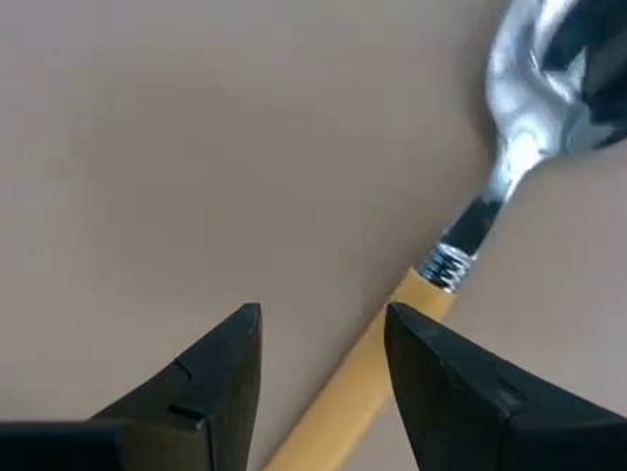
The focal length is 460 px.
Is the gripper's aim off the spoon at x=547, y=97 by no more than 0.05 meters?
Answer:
no
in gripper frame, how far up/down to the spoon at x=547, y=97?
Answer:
up by 0.051 meters
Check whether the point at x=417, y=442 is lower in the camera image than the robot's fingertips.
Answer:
yes
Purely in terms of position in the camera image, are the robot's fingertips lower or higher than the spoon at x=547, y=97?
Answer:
lower
